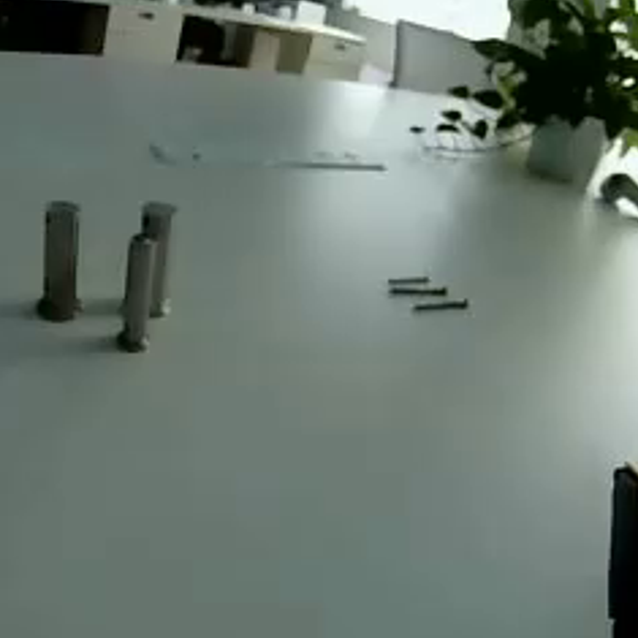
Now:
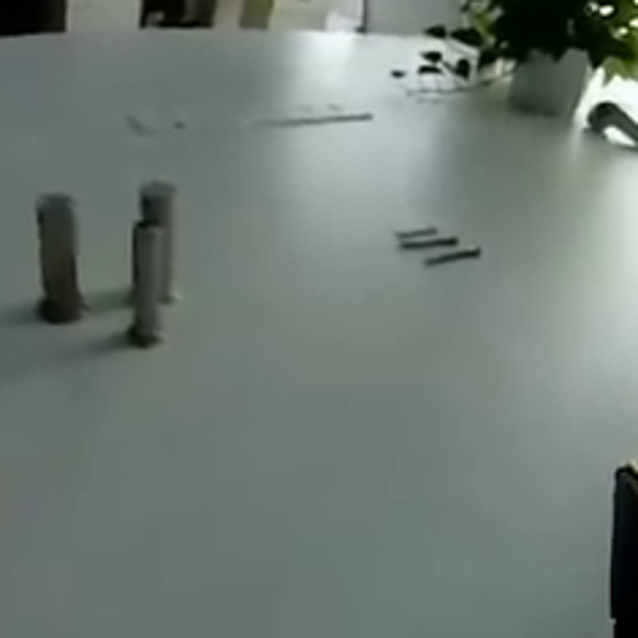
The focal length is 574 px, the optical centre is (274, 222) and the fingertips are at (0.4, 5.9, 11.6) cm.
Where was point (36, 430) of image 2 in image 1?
[22, 424]
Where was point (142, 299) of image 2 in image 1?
[132, 307]
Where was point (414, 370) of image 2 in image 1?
[393, 411]
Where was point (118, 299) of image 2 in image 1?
[111, 306]
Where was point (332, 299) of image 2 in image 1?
[322, 336]
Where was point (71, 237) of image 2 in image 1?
[74, 243]
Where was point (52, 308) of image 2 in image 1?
[50, 306]
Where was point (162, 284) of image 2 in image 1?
[152, 295]
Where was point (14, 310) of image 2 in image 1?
[14, 306]
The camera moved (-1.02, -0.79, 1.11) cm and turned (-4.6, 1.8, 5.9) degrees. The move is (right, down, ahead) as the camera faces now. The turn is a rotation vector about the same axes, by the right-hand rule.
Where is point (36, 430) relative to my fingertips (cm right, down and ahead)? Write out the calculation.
Same point in image 1: (22, 424)
Lens distortion: too large to triangulate
Depth: about 21.8 cm
Right of the camera: about -10.2 cm
Down from the camera: about 8.9 cm
From the fingertips = (right, down, depth) - fingertips = (-10.2, 8.9, 21.8) - (0.4, 5.9, 11.6) = (-10.6, 3.0, 10.2) cm
Between the fingers? no
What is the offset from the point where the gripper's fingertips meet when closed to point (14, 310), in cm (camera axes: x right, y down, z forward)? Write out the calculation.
Same point in image 1: (14, 306)
Lens distortion: too large to triangulate
Depth: about 28.6 cm
Right of the camera: about -14.1 cm
Down from the camera: about 4.8 cm
From the fingertips = (right, down, depth) - fingertips = (-14.1, 4.8, 28.6) - (0.4, 5.9, 11.6) = (-14.5, -1.1, 17.0) cm
Between the fingers? no
